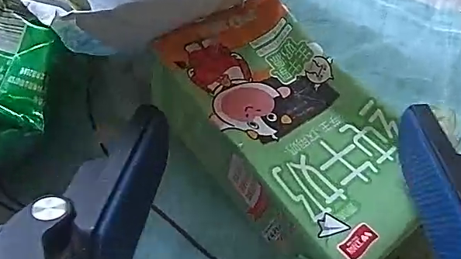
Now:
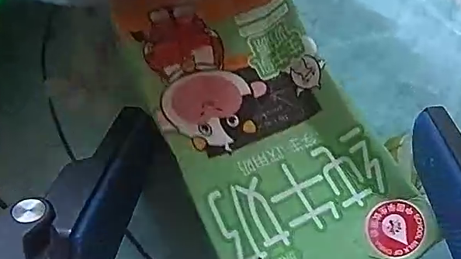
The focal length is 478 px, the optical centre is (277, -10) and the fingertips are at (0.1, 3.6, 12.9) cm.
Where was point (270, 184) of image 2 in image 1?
[316, 157]
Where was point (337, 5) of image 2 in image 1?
[330, 27]
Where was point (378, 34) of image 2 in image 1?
[369, 44]
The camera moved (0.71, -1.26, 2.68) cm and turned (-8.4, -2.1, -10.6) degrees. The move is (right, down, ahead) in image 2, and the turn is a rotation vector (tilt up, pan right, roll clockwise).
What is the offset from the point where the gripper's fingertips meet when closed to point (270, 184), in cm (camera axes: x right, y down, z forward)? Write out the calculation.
In image 1: (316, 157)
Lens distortion: large, but it mostly cancels out here
Without the rotation = (316, 157) rotated by (8.4, 2.1, 10.6) degrees = (308, 88)
Shift in y = 88 - 184 = -96 px
Pixels from centre = 88 - (-10) = 98 px
Depth = (focal length * move down - pixels from centre * move ahead) / shift = (478 * (-1.26) - 98 * 2.68) / (-96) = (-602.28 - 262.64) / (-96) = -864.92 / (-96) = 9.0 cm
Right of the camera: about -0.1 cm
Down from the camera: about 3.9 cm
From the fingertips = (right, down, depth) - fingertips = (-0.1, 3.9, 9.0) - (0.1, 3.6, 12.9) = (-0.2, 0.3, -3.9) cm
Is that point where the fingertips would close? maybe
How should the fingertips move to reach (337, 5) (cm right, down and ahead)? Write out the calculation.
In image 1: (330, 27)
Lens distortion: small
Without the rotation = (330, 27) rotated by (8.4, 2.1, 10.6) degrees = (346, -32)
Shift in y = -32 - 5 = -37 px
Pixels from centre = -32 - (-10) = -22 px
Depth = (focal length * move down - pixels from centre * move ahead) / shift = (478 * (-1.26) - (-22) * 2.68) / (-37) = (-602.28 - (-58.96)) / (-37) = -543.32 / (-37) = 14.7 cm
Right of the camera = (x - centre x) * depth / focal length = (337 - 277) * 14.7 / 478 = 1.8 cm
Down from the camera = (y - centre y) * depth / focal length = (5 - (-10)) * 14.7 / 478 = 0.5 cm
From the fingertips = (right, down, depth) - fingertips = (1.8, 0.5, 14.7) - (0.1, 3.6, 12.9) = (1.7, -3.1, 1.8) cm
Is that point where the fingertips would close? no
